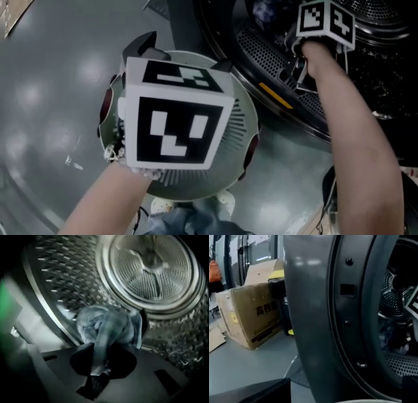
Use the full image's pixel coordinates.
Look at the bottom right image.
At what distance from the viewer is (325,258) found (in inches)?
3.91

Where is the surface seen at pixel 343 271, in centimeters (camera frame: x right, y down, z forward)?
(3.0, -5.2, 10.1)

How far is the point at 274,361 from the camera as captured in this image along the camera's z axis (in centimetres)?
66.2

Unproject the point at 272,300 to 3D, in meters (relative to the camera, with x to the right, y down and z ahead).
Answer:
(-0.373, -0.164, 0.946)

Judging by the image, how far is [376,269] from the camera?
86 millimetres

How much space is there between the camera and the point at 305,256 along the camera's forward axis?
10.8 cm

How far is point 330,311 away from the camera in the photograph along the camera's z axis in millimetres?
118

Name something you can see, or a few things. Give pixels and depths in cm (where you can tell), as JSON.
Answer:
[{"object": "cardboard box", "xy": [250, 312]}, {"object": "machine", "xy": [316, 260], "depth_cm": 10.4}]

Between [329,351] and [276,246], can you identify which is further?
[276,246]

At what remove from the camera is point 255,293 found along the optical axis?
2.601ft

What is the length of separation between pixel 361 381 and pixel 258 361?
2.402 feet

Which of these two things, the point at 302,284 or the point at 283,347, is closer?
the point at 302,284

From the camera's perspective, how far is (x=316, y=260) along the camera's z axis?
0.104 meters

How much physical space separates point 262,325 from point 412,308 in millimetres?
980

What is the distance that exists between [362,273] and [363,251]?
0.074 ft

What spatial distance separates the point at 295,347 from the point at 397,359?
2.362 ft

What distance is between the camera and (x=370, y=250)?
0.269 ft

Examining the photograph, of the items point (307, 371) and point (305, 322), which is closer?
point (305, 322)
